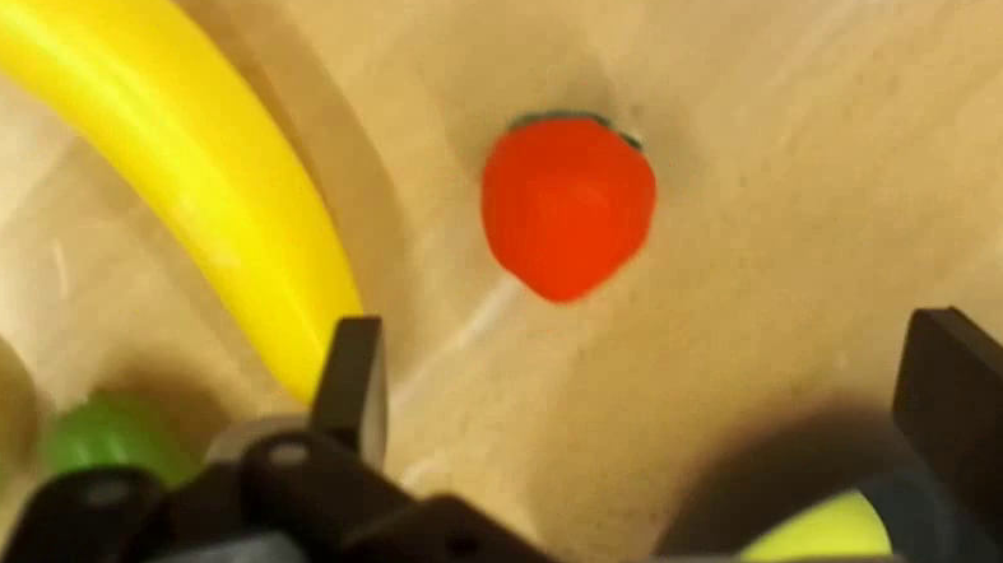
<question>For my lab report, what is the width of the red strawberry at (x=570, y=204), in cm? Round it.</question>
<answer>Something like 5cm.</answer>
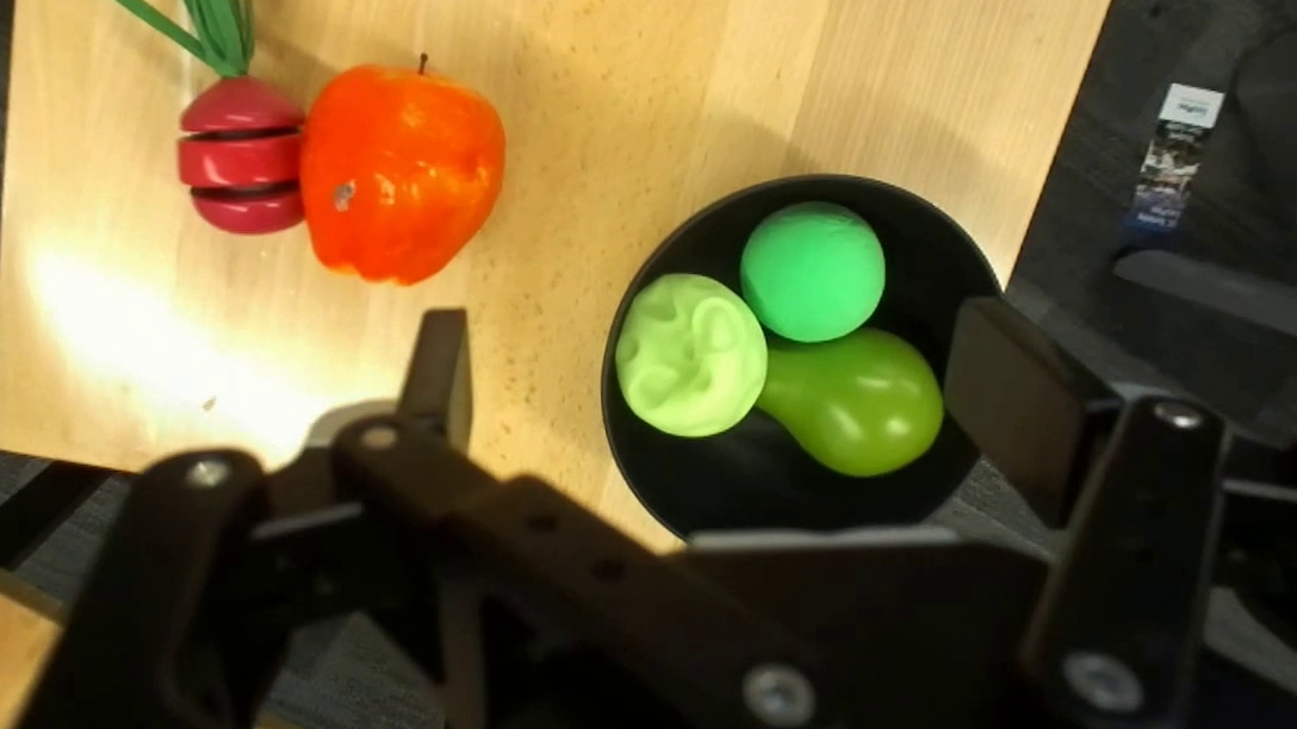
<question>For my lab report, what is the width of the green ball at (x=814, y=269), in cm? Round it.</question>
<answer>Something like 6cm.</answer>
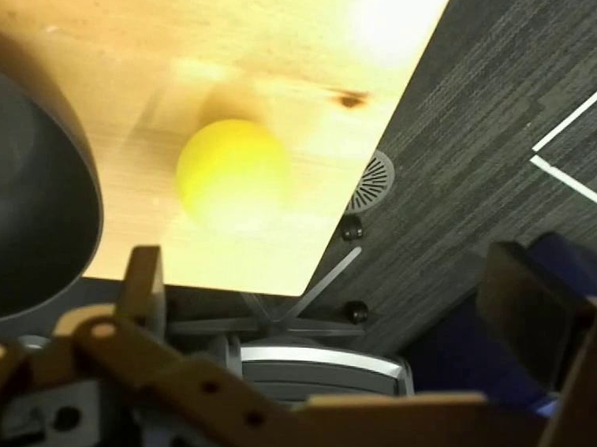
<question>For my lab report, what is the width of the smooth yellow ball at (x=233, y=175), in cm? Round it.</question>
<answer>Something like 6cm.</answer>
